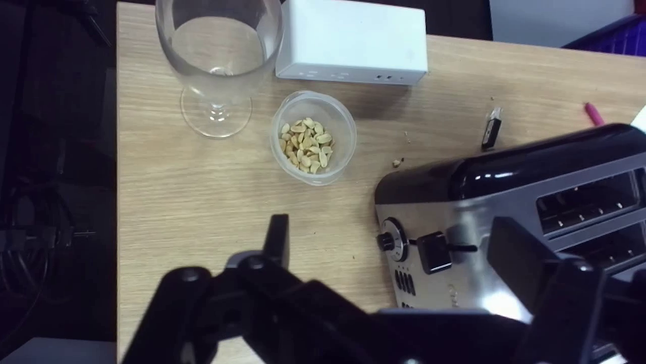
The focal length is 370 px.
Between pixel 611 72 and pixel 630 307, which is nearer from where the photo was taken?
pixel 630 307

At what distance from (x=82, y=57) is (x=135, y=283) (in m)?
0.806

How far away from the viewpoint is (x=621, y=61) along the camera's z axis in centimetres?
63.9

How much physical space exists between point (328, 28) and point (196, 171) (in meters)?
0.217

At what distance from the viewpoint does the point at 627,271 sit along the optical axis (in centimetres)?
36.0

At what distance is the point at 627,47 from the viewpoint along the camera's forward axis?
103.1 cm

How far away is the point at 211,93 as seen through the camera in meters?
0.258

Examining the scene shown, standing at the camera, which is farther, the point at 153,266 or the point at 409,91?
the point at 409,91

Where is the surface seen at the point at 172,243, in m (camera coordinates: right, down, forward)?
(-0.164, 0.065, 0.404)

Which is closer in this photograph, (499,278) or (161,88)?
(499,278)

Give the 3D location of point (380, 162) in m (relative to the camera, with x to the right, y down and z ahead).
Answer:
(0.076, -0.029, 0.485)

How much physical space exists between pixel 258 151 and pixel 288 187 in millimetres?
56

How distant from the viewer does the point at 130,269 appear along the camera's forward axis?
0.390 meters

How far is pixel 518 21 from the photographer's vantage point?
4.419 feet

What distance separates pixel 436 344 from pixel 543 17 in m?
1.505

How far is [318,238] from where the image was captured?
45.4 centimetres

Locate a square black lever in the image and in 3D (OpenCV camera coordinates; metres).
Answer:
(434, 253), at (0.100, 0.062, 0.333)

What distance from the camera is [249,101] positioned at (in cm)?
43.7
